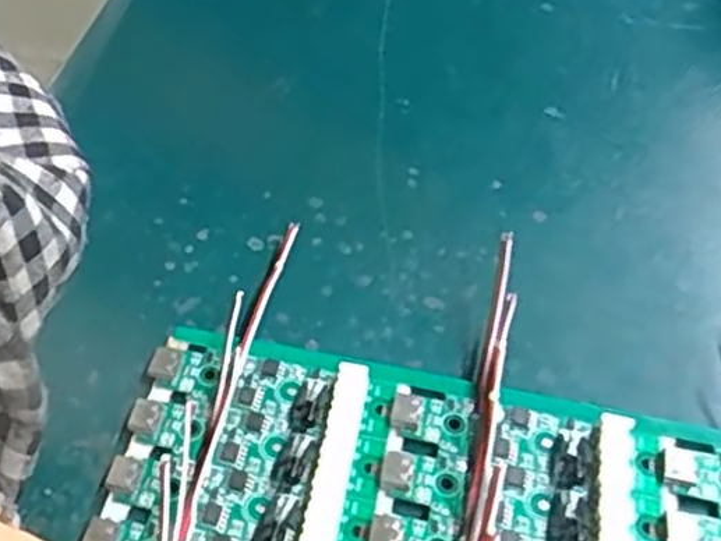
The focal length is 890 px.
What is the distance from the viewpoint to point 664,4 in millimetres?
333

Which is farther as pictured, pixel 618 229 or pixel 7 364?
pixel 618 229

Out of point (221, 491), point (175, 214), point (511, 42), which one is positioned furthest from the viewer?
point (511, 42)

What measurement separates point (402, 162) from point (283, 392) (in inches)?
3.55

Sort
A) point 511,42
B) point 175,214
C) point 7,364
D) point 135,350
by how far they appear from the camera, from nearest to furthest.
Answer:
1. point 7,364
2. point 135,350
3. point 175,214
4. point 511,42

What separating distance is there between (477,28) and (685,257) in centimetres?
11.5

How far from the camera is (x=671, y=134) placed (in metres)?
0.293

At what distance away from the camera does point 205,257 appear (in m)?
0.257

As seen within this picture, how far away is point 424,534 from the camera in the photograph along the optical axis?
0.682 feet

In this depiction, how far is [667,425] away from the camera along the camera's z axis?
0.746 feet

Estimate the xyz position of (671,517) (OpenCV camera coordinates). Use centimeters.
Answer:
(6.9, 5.5, 21.3)

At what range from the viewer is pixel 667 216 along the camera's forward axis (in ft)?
0.896

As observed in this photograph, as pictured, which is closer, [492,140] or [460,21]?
[492,140]

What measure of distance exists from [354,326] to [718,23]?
18.5cm

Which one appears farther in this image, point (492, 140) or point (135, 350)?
point (492, 140)

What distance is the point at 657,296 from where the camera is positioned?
0.834ft

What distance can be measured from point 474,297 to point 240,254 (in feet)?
0.222

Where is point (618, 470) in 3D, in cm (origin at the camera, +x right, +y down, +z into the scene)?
(5.8, 4.6, 21.5)

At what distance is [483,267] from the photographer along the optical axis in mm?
258

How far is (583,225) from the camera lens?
0.270 m

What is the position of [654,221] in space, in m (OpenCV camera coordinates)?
(0.085, -0.015, 0.272)

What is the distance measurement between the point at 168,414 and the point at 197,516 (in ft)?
0.092

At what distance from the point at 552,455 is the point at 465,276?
58 mm
